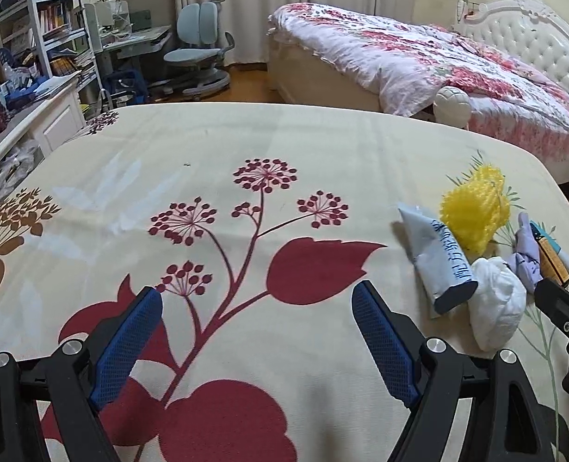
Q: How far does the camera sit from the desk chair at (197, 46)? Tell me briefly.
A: The distance from the camera to the desk chair at (197, 46) is 195.8 centimetres.
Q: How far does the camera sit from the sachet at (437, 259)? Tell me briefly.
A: The distance from the camera to the sachet at (437, 259) is 16.1 centimetres.
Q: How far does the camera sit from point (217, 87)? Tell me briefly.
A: The distance from the camera to point (217, 87) is 198.9 centimetres.
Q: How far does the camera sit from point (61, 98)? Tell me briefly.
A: The distance from the camera to point (61, 98) is 75.1 centimetres.
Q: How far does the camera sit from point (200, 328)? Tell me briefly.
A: The distance from the camera to point (200, 328) is 15.2 centimetres.
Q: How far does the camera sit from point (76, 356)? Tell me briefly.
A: The distance from the camera to point (76, 356) is 5.9 centimetres.
